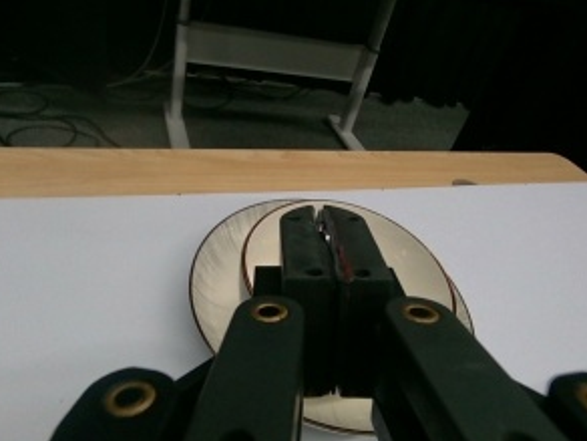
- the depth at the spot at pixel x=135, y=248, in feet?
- 1.0 ft
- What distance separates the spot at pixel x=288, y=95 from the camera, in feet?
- 6.8 ft
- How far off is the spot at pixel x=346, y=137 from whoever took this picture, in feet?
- 6.0 ft
